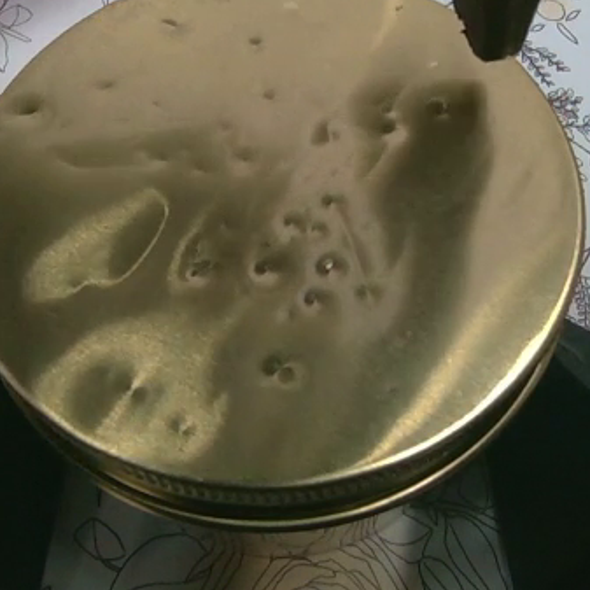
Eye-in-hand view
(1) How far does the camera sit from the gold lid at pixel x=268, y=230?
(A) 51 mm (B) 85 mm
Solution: B
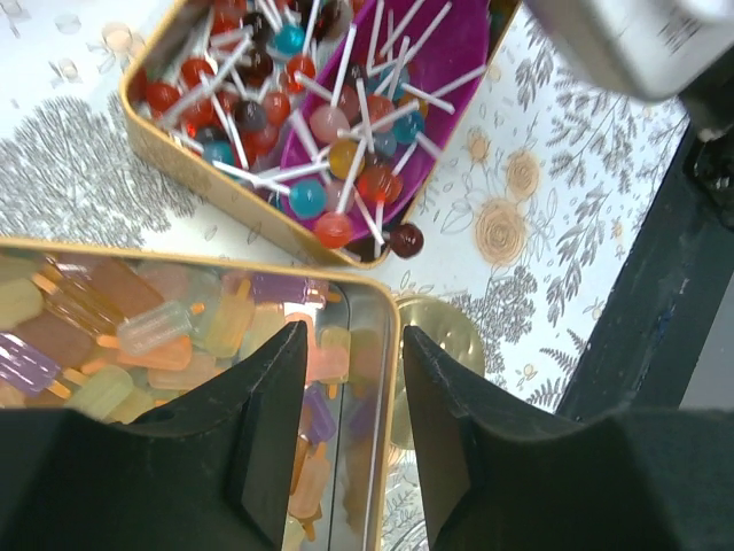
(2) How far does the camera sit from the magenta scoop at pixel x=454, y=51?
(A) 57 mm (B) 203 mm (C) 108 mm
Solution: B
